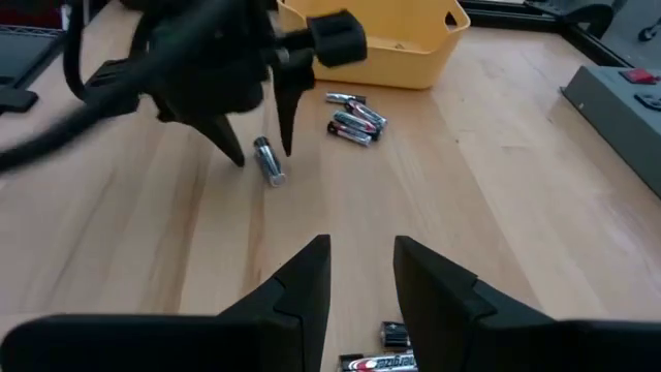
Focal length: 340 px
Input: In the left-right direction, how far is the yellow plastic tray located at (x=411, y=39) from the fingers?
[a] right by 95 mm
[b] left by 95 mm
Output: a
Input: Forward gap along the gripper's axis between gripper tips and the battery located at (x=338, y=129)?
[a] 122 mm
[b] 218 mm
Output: b
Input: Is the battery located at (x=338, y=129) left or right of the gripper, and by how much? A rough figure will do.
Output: left by 6 mm
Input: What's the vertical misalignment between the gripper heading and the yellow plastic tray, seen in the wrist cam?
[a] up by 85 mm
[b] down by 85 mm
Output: a
